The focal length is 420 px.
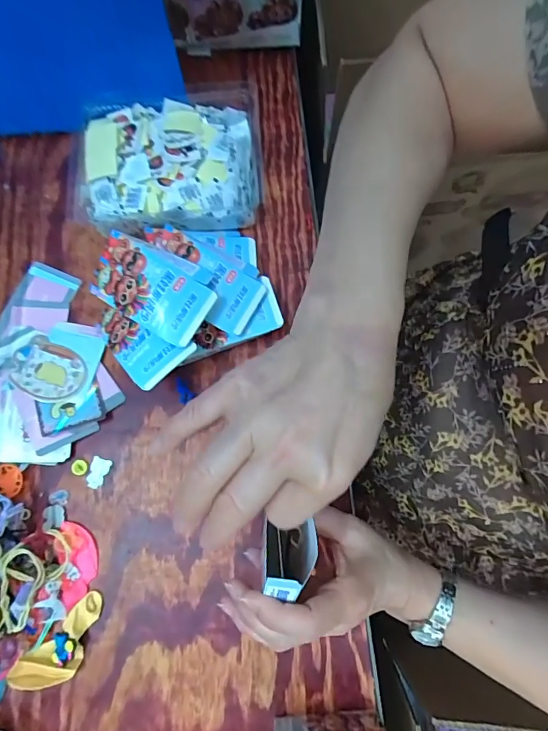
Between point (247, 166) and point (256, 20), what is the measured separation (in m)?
0.23

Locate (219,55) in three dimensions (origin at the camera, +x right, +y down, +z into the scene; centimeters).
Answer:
(-7.7, -43.8, 59.2)

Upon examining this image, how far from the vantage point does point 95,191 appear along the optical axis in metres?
0.47

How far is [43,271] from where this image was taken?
1.617 feet

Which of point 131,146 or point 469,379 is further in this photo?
point 131,146

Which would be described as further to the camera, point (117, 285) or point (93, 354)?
point (93, 354)

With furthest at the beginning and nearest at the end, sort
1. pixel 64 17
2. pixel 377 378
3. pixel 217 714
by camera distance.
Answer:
pixel 64 17 > pixel 217 714 > pixel 377 378

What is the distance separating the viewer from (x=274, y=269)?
0.49m

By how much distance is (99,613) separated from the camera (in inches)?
15.59

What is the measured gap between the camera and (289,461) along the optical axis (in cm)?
19.1

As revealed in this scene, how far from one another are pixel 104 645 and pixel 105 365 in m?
0.27

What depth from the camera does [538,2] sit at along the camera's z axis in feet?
0.65

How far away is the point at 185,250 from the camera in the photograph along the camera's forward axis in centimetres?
43.0

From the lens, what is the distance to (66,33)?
1.515 feet

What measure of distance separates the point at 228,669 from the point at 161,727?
76mm

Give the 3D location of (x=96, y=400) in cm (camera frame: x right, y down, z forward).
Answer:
(-18.7, 3.7, 44.1)

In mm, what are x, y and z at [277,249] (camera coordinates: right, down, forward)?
(4, -136, 492)

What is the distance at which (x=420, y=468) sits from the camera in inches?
15.50

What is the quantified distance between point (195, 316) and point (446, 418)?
9.61 inches

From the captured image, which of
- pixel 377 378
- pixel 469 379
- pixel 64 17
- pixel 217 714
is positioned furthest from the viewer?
pixel 64 17

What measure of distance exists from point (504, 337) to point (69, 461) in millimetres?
412

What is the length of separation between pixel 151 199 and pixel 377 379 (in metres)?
0.37

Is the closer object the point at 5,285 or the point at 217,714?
the point at 217,714
